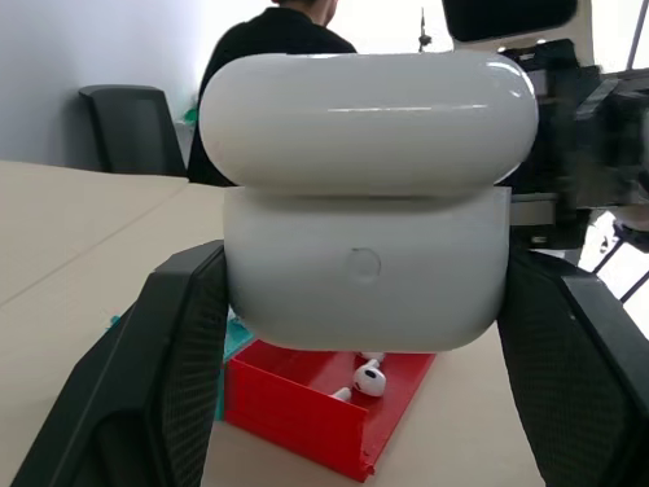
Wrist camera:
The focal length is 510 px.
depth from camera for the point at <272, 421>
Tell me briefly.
The point at <272, 421> sits 24.5 cm from the camera.

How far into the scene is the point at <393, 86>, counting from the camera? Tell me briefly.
The point at <393, 86> is at a depth of 7.6 cm.

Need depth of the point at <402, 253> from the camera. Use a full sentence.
The point at <402, 253> lies at roughly 8.4 cm from the camera.

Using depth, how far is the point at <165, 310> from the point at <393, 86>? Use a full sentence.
Measured in 3D, the distance from the point at <165, 310> to the point at <393, 86> is 4.6 cm.

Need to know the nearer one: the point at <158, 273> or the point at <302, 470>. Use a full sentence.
For the point at <158, 273> versus the point at <302, 470>, closer to the camera is the point at <158, 273>.

